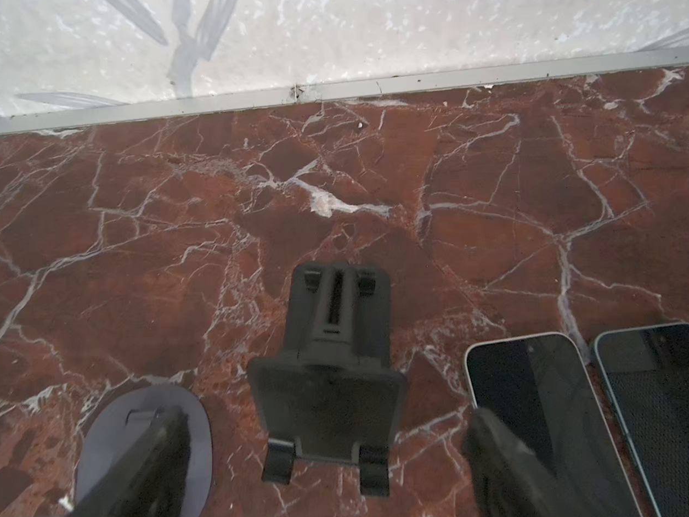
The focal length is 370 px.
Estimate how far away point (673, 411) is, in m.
0.22
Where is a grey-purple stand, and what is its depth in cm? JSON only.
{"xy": [122, 422], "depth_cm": 23.9}
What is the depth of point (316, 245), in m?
0.28
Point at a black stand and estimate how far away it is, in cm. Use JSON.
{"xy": [327, 390], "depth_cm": 16.0}
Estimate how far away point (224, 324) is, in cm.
26.3
